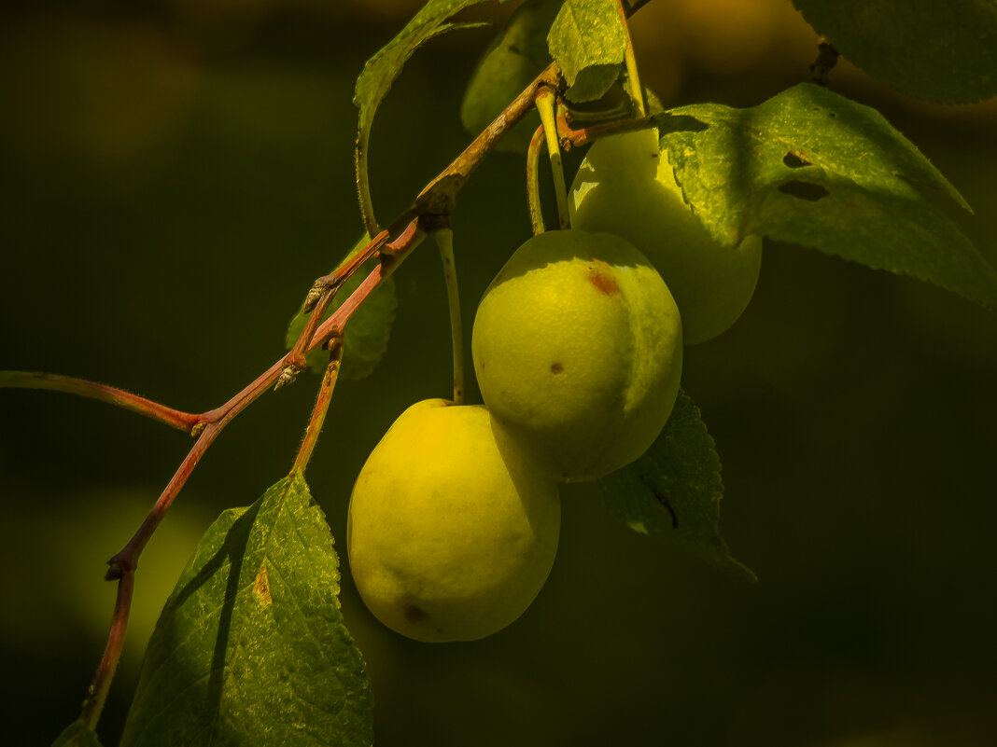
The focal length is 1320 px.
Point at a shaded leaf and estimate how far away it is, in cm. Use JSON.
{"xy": [676, 489], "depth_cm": 18.6}
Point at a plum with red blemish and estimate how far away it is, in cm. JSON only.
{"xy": [580, 352], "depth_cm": 15.2}
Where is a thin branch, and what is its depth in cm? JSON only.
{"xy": [337, 322], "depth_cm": 17.1}
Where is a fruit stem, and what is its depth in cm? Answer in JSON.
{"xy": [455, 308], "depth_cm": 17.8}
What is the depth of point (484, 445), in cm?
16.7
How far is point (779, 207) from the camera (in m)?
0.142
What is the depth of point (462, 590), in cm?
16.5
